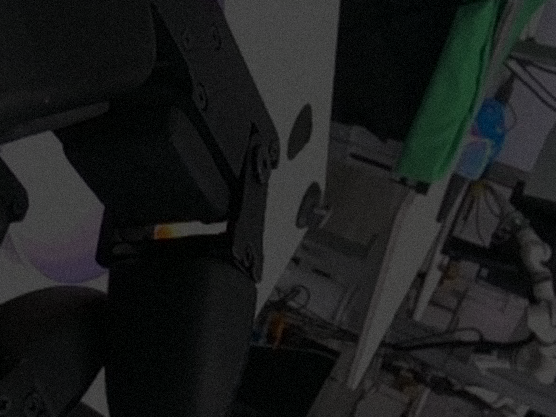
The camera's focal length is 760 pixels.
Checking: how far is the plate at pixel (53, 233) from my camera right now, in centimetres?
~39.4 cm

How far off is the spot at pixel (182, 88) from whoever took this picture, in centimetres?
~12.4 cm

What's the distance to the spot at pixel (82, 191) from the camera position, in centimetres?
~41.2 cm

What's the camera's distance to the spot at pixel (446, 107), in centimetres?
~106.6 cm

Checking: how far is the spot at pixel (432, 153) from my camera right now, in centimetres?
~111.6 cm

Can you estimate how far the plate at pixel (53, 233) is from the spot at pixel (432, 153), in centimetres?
~80.0 cm

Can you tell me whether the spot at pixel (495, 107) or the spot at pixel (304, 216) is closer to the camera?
the spot at pixel (304, 216)

